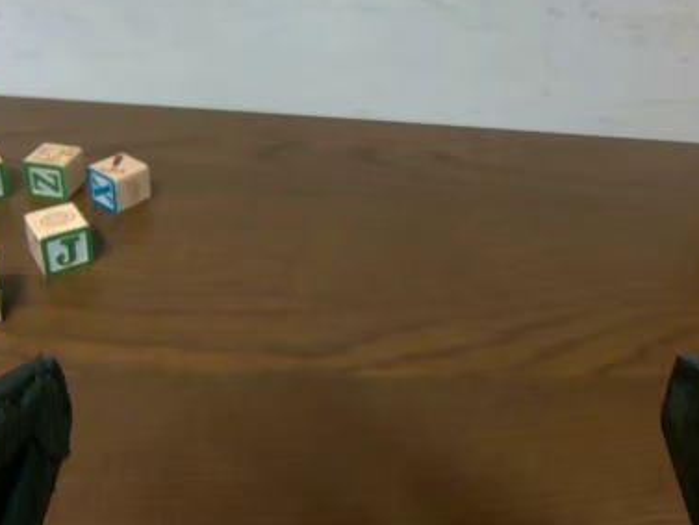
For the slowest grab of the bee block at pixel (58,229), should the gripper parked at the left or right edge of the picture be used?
Right
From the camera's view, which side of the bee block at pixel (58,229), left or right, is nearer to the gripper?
Right
